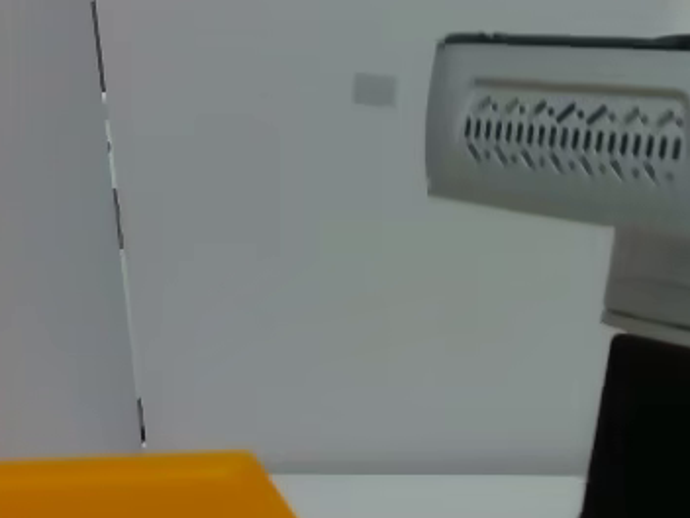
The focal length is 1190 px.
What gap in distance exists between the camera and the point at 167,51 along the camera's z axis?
32.17 inches

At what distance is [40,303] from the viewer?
0.74 m

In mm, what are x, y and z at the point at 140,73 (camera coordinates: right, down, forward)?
(-142, -129, 824)

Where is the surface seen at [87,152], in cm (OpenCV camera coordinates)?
(-17.6, -7.3, 81.0)

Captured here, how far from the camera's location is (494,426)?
2.639 ft

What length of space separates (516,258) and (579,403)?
0.10 metres

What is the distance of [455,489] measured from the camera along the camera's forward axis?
2.521 ft

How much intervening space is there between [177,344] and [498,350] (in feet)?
0.74

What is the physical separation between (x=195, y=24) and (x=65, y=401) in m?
0.27

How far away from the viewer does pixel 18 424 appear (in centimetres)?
71.4

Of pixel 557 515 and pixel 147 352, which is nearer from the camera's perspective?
pixel 557 515

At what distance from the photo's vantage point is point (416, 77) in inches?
30.71

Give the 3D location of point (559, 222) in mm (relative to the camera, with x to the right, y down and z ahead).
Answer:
(139, -24, 778)

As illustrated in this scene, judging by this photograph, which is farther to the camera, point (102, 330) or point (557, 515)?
point (102, 330)

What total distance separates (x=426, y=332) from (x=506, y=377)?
6.0 cm

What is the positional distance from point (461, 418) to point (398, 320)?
78mm

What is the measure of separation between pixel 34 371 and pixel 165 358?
135mm

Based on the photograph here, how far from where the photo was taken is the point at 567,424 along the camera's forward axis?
2.603 ft

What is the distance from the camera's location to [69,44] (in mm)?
796

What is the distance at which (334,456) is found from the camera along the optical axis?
833 millimetres
